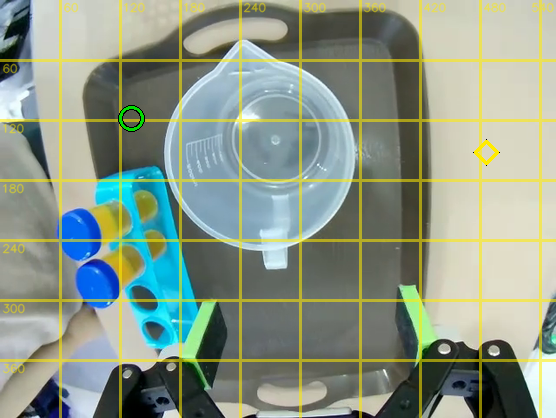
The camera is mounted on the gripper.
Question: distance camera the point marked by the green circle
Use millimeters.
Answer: Roughly 258 mm from the viewpoint.

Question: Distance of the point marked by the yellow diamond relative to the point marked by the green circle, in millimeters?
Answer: Best guess: 332 mm.

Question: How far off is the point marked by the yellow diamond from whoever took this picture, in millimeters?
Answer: Depth: 250 mm.

